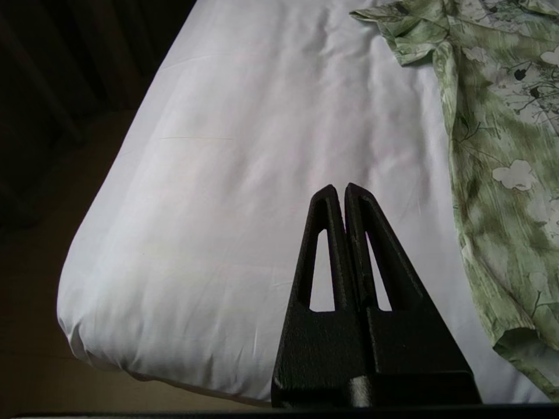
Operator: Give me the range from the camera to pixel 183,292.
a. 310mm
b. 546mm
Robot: a.
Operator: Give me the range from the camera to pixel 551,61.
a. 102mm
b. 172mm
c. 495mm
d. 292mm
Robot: c.
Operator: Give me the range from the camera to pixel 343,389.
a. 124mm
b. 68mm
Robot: b.
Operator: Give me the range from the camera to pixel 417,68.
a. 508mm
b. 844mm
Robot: a.
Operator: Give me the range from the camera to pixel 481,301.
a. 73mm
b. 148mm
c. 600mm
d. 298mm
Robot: d.
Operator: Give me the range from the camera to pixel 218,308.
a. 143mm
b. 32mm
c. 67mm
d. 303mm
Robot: d.
